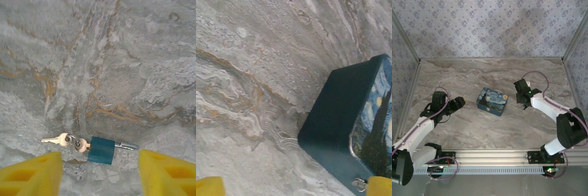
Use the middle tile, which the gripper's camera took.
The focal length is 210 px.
### Find the left/right offset of the painted box at <369, 120> relative to the tips of the gripper. Answer in inches. Use signs: + is left.
-2.9

### How far is the painted box at <369, 120> in front of your fingers, counting only the gripper's forward direction in inches?
4.2

